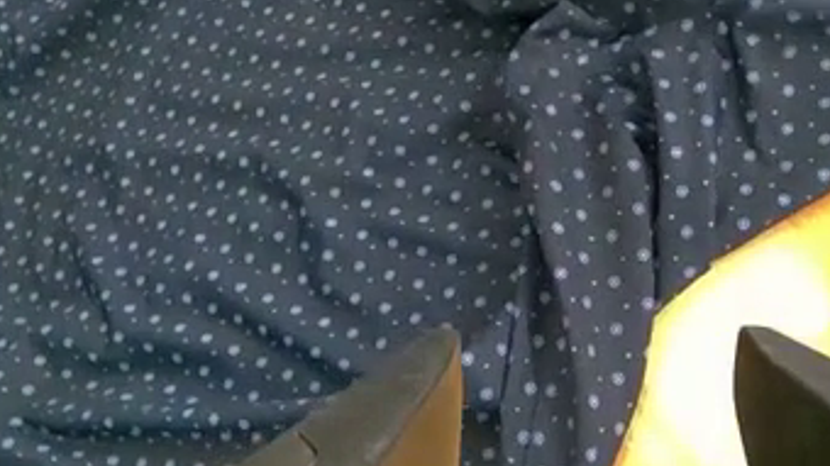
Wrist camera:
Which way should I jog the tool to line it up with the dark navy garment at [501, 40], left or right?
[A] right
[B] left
B
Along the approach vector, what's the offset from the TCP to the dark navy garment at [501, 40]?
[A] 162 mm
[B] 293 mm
B
